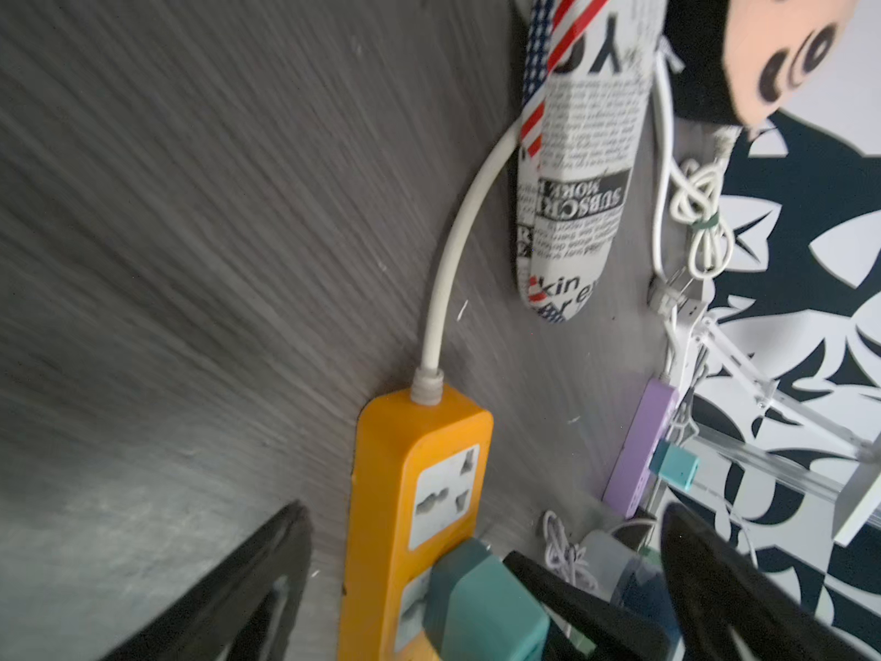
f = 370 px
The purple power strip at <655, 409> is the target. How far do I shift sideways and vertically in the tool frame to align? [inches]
right 8.5 in, down 8.0 in
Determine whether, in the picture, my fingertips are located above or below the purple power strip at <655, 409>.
below
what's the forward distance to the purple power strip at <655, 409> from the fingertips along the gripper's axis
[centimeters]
about 28.8 cm
